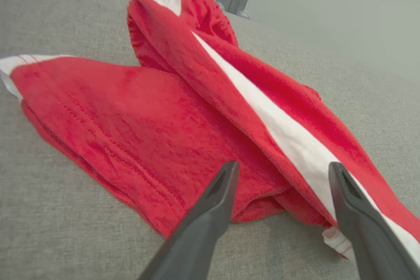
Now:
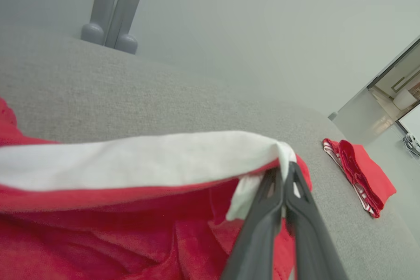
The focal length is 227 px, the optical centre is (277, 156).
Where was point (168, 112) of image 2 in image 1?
[304, 71]
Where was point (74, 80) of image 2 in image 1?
[240, 42]
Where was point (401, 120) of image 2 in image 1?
out of view
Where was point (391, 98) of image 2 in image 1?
out of view
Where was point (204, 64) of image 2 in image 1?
[302, 37]
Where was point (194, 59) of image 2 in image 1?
[293, 32]
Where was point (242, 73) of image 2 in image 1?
[336, 45]
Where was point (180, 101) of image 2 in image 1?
[309, 63]
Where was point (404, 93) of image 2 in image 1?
out of view
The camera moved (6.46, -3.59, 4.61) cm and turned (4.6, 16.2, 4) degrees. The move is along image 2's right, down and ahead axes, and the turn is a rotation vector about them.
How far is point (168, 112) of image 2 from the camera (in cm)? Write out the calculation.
Same point in image 1: (304, 71)
Lens distortion: small
Corrected for the turn = (304, 71) rotated by (-4.6, -16.2, -4) degrees = (234, 91)
Disparity in x = 234 − 168 = 66 px
Pixels from centre = 234 − 277 = -43 px
Depth = (focal length × move right − pixels from centre × move ahead) ÷ disparity = (227 × 6.46 − (-43) × 4.61) ÷ 66 = (1466.42 − (-198.23)) ÷ 66 = 1664.65 ÷ 66 = 25.2 cm
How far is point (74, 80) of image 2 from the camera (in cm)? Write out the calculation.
Same point in image 1: (240, 42)
Lens distortion: too large to triangulate
Depth ≈ 20.1 cm
